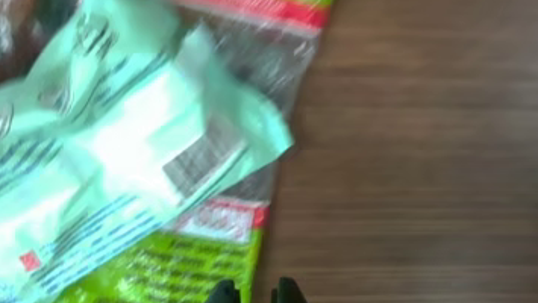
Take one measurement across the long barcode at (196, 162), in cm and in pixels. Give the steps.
Real span ≈ 2.5 cm
Edge pixels: (174, 184), (231, 128)
Span in the image = √((231 − 174)² + (184 − 128)²) = 80 px
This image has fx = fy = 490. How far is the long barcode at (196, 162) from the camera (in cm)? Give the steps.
Depth = focal length × real span ÷ span in the image = 490 × 2.5 ÷ 80 = 15.3 cm
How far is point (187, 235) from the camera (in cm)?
17.4
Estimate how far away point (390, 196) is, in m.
0.19
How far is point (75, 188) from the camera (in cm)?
14.8
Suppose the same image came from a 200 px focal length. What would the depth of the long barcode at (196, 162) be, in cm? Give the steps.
Depth = focal length × real span ÷ span in the image = 200 × 2.5 ÷ 80 = 6.2 cm
